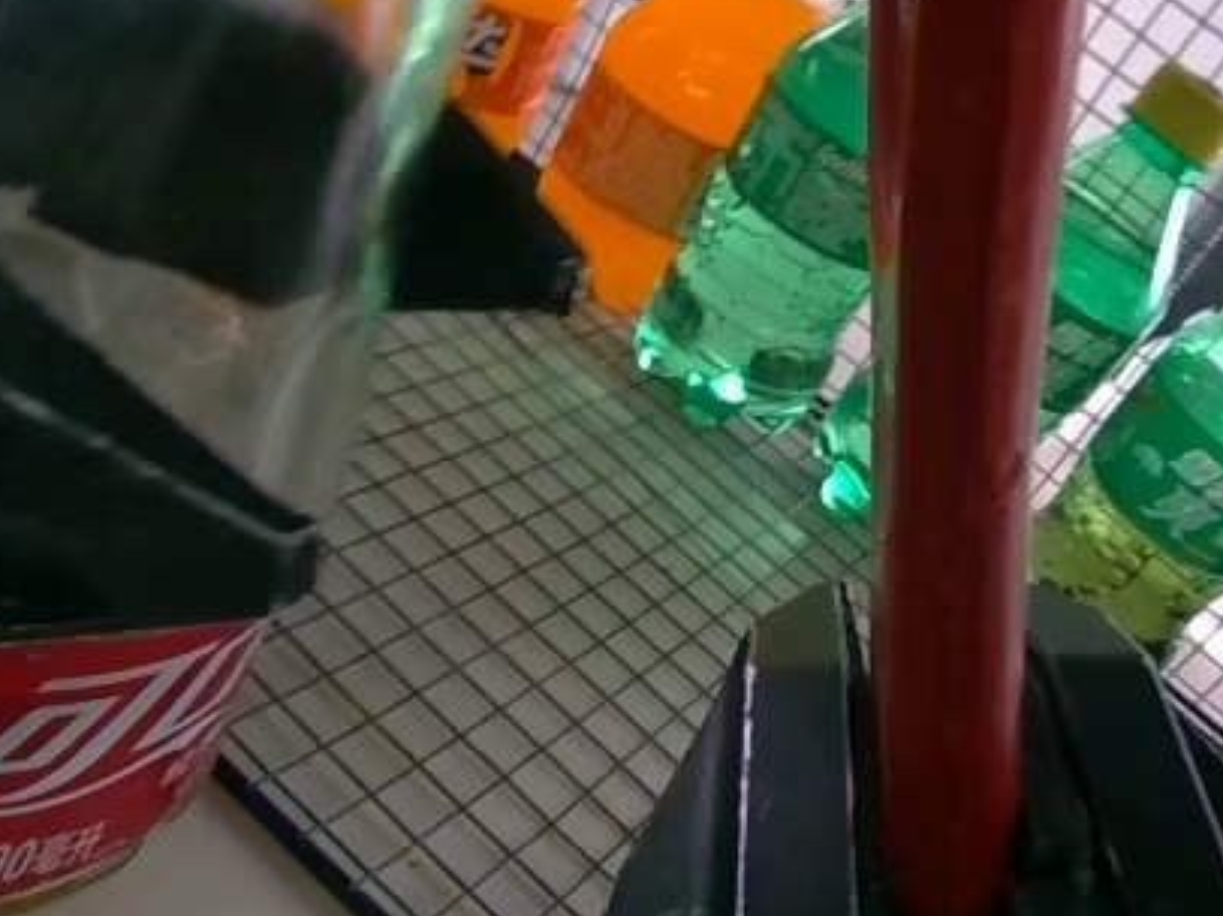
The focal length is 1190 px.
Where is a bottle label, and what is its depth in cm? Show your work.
Pixel: (634, 161)
Edge pixels: (573, 117), (698, 201)
Span in pixels = sqrt((698 - 573)^2 + (201 - 117)^2) = 151 px
True span ≈ 4.8 cm
Depth = focal length * true span / span in pixels = 1190 * 4.8 / 151 = 37.8 cm
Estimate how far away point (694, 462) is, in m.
0.365
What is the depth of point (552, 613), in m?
0.281
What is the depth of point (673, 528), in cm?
33.3
